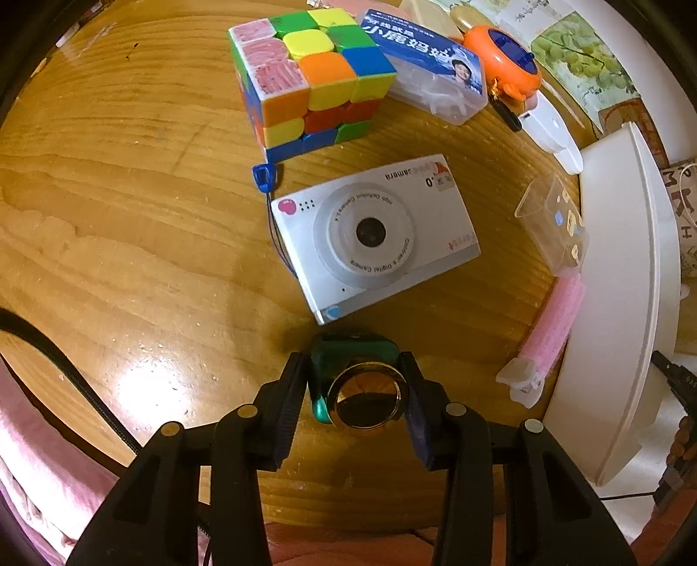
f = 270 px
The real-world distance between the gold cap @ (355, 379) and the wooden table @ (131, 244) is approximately one hundred thirty-five millimetres.
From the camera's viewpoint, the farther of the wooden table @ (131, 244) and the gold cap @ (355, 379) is the wooden table.
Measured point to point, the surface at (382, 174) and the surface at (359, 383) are ninety millimetres apart.
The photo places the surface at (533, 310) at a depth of one hundred sixty-two millimetres.
